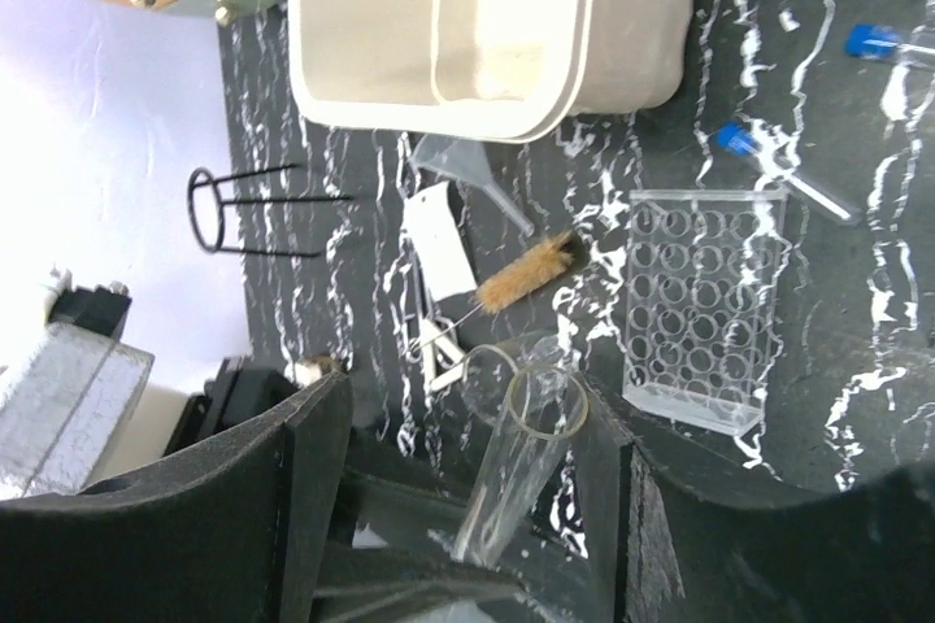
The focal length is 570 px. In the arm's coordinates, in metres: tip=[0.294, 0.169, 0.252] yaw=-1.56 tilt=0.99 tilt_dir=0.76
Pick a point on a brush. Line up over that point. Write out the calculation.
Brush: at (544, 262)
Where the gripper would land: (774, 283)
Offset right in the image ≈ -0.146 m
Offset up in the image ≈ 0.001 m
Image right, in the arm's axes = (cos(yaw), sin(yaw)) = (cos(-1.56), sin(-1.56)) = (0.011, -1.000)
Image up, in the arm's axes = (-sin(yaw), cos(yaw)) = (1.000, 0.011)
Move = offset right * image right + offset up * image up = -0.146 * (0.011, -1.000) + 0.001 * (1.000, 0.011) = (-0.001, 0.146) m
New position = tip + move = (0.294, 0.169) + (-0.001, 0.146) = (0.293, 0.315) m
Distance to move = sqrt((-0.001)^2 + 0.146^2) = 0.146 m
Lined up to begin with (within 0.02 m)? 0.146 >= 0.02, so no
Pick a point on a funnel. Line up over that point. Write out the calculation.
Funnel: at (452, 156)
Where the gripper would land: (774, 283)
Offset right in the image ≈ -0.247 m
Offset up in the image ≈ 0.079 m
Image right, in the arm's axes = (cos(yaw), sin(yaw)) = (cos(-1.56), sin(-1.56)) = (0.011, -1.000)
Image up, in the arm's axes = (-sin(yaw), cos(yaw)) = (1.000, 0.011)
Move = offset right * image right + offset up * image up = -0.247 * (0.011, -1.000) + 0.079 * (1.000, 0.011) = (0.076, 0.248) m
New position = tip + move = (0.294, 0.169) + (0.076, 0.248) = (0.370, 0.417) m
Distance to move = sqrt(0.076^2 + 0.248^2) = 0.259 m
Lined up to begin with (within 0.02 m)? 0.259 >= 0.02, so no
